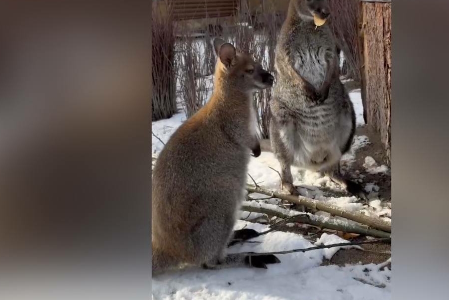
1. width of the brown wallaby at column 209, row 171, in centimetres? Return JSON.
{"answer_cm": 26}
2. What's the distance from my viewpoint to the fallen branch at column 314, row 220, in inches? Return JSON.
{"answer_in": 85}
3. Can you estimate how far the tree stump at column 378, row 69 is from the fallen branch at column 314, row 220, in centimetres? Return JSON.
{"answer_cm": 89}
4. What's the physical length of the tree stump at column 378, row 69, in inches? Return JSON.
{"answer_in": 26}
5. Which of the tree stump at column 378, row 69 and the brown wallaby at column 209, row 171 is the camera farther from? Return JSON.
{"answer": "tree stump"}
